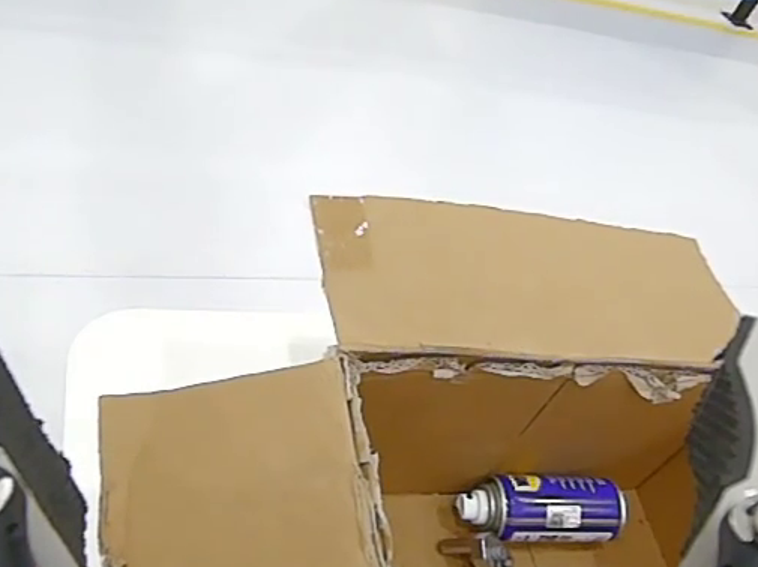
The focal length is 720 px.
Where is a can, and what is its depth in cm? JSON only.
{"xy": [518, 507], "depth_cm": 47.7}
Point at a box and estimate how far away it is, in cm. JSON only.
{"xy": [278, 519], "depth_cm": 31.4}
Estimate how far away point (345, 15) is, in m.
2.51
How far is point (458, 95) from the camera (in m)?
2.37
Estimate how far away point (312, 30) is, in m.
2.36
